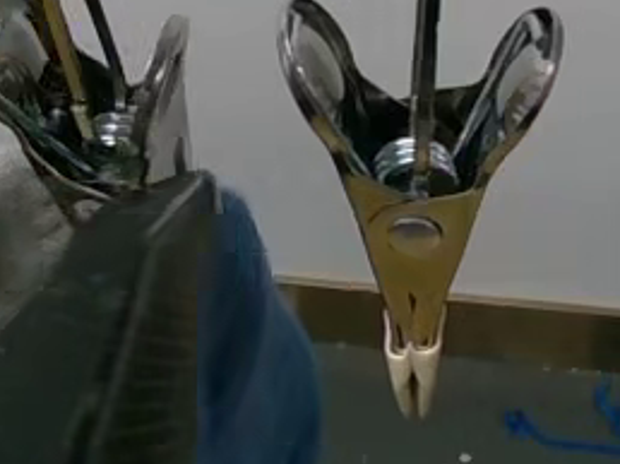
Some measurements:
Input: Between point (116, 393) and point (198, 222), which is nearer the lens?
Output: point (116, 393)
Input: Between point (6, 1) and point (78, 364), which is nearer the lens?
Output: point (78, 364)
Input: Not the pixel distance, the real one: how far is point (198, 222) from point (78, 364)? Report lengths in millimetres.
Output: 32 millimetres
Input: Checking: how far is point (116, 393) from point (6, 1)? Report lengths in millimetres.
Output: 117 millimetres
